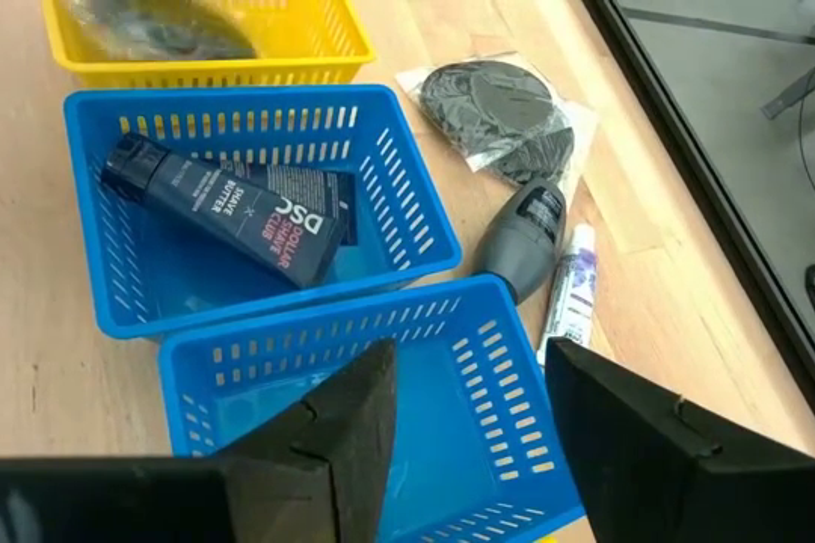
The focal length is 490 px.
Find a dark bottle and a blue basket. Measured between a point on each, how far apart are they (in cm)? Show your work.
Dark bottle: pixel (272, 228), depth ~ 22.5 cm
Blue basket: pixel (174, 284), depth ~ 23.7 cm
Offset across the image ~ 5.8 cm
Depth offset = 23.7 - 22.5 = 1.2 cm
Straight-line distance = sqrt(offset across the image**2 + depth offset**2) = sqrt(5.8**2 + 1.2**2) = 5.9 cm
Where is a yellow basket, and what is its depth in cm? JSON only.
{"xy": [305, 32], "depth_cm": 32.4}
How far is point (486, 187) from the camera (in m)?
0.341
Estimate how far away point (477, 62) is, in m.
0.367
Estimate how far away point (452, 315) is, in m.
0.252
